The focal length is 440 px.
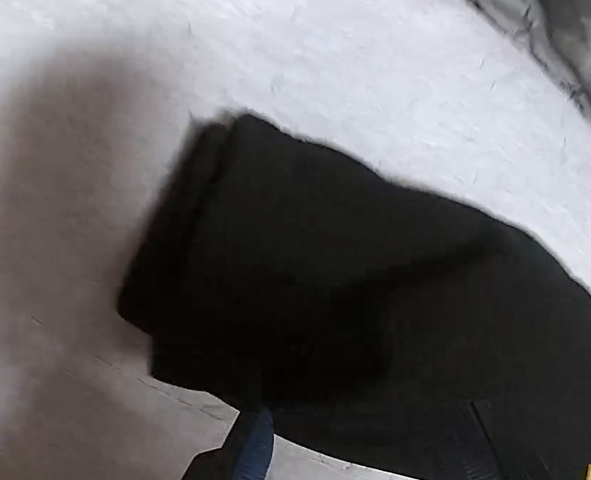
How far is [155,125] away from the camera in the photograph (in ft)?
0.61

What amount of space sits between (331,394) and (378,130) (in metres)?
0.15

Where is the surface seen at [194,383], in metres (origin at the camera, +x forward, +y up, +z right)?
(0.160, -0.054, -0.040)

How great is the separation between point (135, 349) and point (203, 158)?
85mm

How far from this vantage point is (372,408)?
177 mm

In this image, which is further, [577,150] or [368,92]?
[577,150]

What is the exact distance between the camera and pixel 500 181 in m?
0.28

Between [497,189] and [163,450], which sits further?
[497,189]

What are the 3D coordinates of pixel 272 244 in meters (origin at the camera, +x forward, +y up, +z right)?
(0.185, -0.002, -0.009)

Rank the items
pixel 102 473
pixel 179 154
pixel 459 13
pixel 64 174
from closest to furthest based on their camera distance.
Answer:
pixel 102 473, pixel 64 174, pixel 179 154, pixel 459 13

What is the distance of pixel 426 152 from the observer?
0.26 m

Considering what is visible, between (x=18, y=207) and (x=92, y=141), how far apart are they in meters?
0.04

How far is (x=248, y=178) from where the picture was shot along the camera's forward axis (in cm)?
19.1

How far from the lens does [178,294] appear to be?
0.546 ft

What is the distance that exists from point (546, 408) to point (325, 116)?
0.700 feet

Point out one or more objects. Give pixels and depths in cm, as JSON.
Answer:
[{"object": "white bed cover", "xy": [100, 42], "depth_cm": 18.6}, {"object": "black pants", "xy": [358, 286], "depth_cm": 19.4}]

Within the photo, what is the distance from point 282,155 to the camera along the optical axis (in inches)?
7.96

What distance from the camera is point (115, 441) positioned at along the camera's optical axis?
0.473ft
